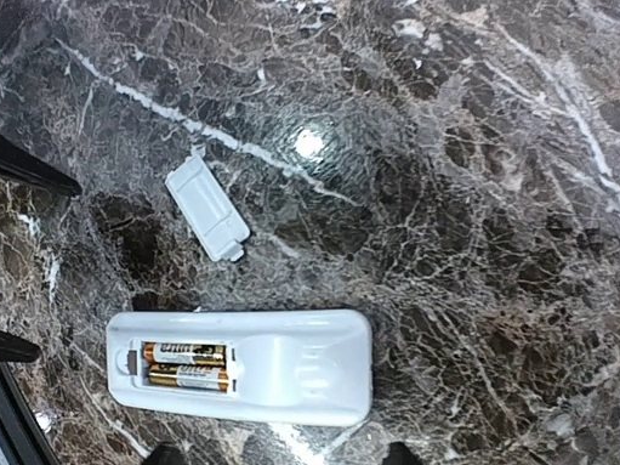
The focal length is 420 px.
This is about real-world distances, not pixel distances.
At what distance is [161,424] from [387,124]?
0.189m

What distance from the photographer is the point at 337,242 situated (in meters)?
0.186

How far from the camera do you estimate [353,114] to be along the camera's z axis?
0.637ft

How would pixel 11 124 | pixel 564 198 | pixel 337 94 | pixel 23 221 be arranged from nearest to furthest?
pixel 564 198
pixel 337 94
pixel 23 221
pixel 11 124

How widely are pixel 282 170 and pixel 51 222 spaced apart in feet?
0.526

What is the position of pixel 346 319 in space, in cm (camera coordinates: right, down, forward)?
(1.5, 3.5, 16.5)

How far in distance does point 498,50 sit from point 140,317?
220 mm

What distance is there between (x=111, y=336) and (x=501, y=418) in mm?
188

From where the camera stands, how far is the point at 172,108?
222 mm

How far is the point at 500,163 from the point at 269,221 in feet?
0.362

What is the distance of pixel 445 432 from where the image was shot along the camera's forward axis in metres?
0.160

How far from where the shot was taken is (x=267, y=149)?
0.202 m

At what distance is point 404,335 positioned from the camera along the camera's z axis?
17.2 cm

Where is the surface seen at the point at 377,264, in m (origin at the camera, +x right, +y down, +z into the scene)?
(0.030, 0.014, 0.180)

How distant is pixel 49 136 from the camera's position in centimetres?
25.0

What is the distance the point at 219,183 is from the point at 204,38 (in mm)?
96

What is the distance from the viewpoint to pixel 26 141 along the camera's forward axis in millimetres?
257

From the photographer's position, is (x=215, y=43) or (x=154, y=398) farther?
(x=215, y=43)

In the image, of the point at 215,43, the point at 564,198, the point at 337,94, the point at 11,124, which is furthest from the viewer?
the point at 11,124

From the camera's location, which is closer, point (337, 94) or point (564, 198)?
point (564, 198)

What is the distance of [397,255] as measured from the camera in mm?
178

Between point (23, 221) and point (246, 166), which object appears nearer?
point (246, 166)

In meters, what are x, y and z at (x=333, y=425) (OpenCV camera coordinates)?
(0.010, 0.079, 0.158)
